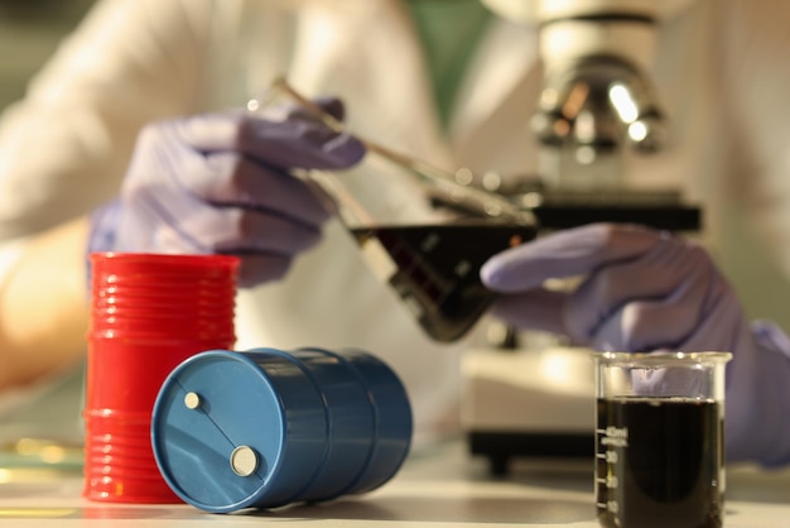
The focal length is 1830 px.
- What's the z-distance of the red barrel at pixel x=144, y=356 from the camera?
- approx. 0.645 m
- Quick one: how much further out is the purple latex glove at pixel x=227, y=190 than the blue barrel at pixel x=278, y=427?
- approx. 0.165 m
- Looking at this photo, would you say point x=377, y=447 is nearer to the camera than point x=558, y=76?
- yep
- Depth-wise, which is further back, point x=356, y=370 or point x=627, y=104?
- point x=627, y=104
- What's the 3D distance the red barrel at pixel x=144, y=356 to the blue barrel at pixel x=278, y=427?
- approx. 0.063 m
